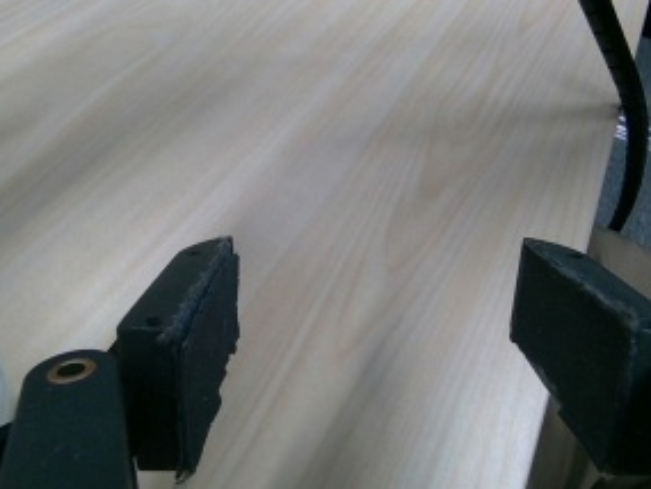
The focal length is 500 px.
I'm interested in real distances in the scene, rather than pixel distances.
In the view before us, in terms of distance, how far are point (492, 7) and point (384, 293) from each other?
8.71 inches

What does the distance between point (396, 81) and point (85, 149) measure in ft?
0.500

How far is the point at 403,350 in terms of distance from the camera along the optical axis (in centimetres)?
17.1

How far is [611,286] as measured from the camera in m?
0.080

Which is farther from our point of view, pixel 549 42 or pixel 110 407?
pixel 549 42

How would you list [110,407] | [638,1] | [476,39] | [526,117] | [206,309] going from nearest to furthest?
[110,407], [206,309], [526,117], [476,39], [638,1]

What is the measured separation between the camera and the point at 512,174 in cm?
22.5

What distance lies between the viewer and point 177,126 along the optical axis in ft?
0.736

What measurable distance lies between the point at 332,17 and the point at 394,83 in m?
0.065

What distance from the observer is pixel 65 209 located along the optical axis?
0.637ft

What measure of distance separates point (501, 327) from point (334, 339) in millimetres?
61

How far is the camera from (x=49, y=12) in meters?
0.265

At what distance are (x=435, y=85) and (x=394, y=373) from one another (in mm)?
159

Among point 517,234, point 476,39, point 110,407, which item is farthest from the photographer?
point 476,39

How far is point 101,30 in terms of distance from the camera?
0.260 m

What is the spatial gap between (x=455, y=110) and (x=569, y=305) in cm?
18.2

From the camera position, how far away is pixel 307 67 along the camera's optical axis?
0.256m

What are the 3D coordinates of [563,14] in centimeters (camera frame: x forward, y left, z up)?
(30.9, -15.1, 14.6)

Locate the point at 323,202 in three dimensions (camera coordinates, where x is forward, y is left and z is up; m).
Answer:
(0.207, 0.001, 0.018)

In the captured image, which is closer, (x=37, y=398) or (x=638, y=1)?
(x=37, y=398)

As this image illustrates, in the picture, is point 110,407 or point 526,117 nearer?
point 110,407

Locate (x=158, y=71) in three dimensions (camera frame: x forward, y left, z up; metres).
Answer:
(0.245, 0.082, 0.085)

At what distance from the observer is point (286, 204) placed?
0.670 feet
